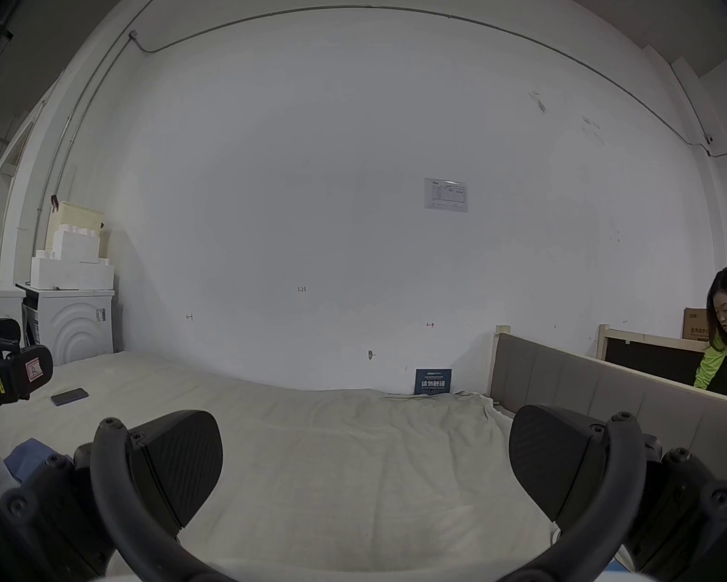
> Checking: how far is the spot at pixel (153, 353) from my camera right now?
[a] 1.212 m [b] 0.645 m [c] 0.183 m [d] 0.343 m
[a] 1.212 m
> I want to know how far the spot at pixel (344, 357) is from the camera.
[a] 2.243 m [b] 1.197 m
[b] 1.197 m
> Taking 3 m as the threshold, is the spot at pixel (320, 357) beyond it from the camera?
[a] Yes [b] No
[b] No
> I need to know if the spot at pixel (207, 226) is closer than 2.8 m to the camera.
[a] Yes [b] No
[a] Yes
